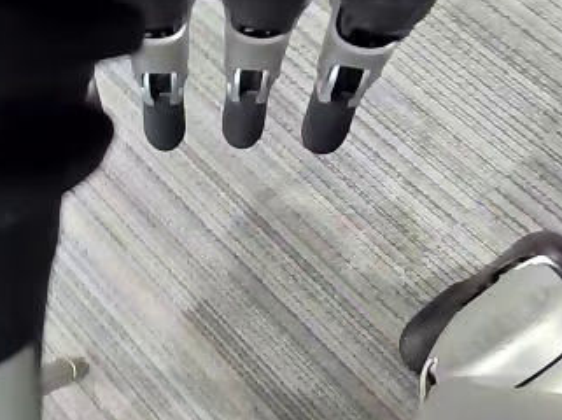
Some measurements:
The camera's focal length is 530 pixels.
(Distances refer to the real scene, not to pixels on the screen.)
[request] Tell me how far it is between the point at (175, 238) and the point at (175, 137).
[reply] 443 millimetres
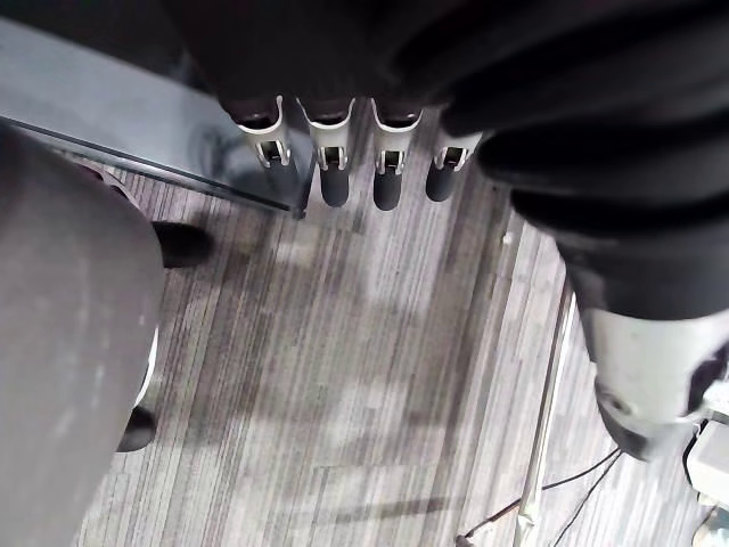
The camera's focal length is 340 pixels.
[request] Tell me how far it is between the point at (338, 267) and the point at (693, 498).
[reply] 1670 millimetres
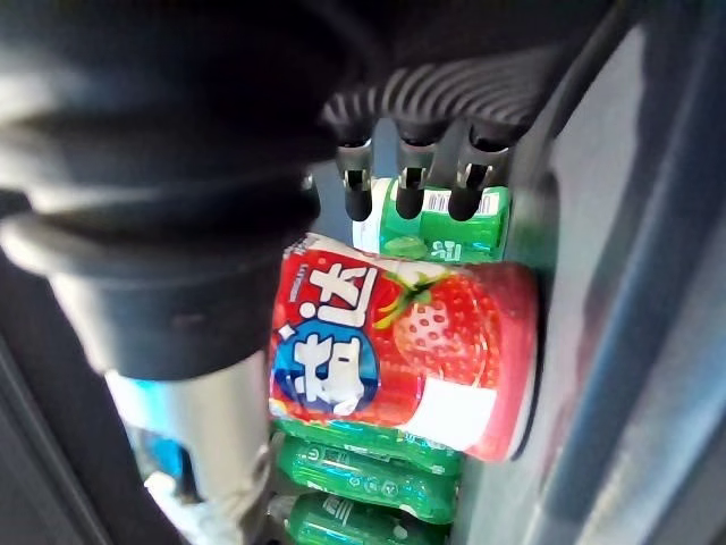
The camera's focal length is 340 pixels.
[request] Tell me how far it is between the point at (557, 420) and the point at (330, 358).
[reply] 65 millimetres
